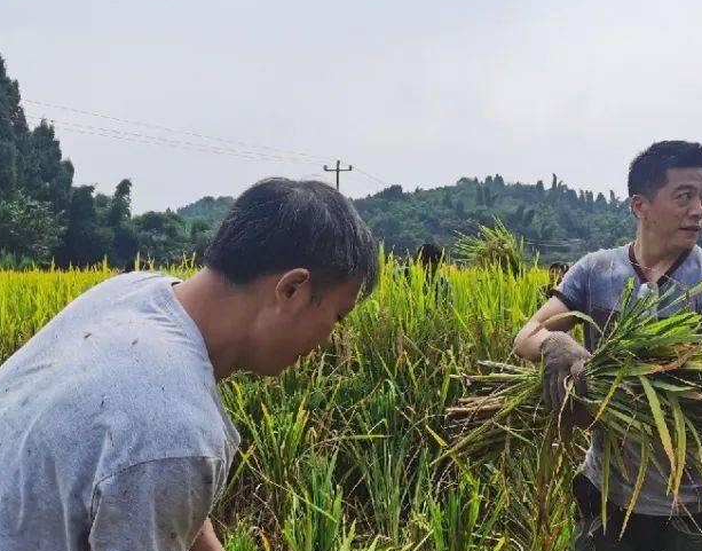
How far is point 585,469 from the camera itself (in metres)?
2.40

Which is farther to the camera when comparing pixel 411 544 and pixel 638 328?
pixel 411 544

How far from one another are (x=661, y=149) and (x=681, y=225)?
260 millimetres

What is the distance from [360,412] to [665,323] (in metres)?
2.45

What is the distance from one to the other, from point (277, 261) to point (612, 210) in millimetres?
69133

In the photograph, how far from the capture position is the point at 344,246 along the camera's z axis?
1331 mm

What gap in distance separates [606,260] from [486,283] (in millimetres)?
2693

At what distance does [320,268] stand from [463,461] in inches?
62.8

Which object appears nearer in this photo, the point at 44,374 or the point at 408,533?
the point at 44,374

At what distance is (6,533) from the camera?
1197 mm

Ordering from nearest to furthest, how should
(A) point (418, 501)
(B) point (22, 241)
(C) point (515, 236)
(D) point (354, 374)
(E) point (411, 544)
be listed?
(E) point (411, 544) < (A) point (418, 501) < (D) point (354, 374) < (C) point (515, 236) < (B) point (22, 241)

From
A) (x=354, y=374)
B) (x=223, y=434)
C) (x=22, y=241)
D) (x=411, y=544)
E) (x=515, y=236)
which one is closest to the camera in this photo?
(x=223, y=434)

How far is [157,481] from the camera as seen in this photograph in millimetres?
1124

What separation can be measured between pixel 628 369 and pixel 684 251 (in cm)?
62

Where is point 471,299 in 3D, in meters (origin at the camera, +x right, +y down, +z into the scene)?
(0.65, 0.13, 4.94)

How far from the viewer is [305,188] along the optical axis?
1.36 m

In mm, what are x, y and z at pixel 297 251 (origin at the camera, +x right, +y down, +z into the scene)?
(-74, -33, 1302)

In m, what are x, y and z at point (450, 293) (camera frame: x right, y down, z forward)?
(0.57, 0.11, 5.18)

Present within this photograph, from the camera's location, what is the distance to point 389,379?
174 inches

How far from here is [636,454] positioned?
7.34 feet

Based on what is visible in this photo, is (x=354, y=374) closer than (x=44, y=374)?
No

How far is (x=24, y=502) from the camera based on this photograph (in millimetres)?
1182

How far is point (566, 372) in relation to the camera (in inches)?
83.1
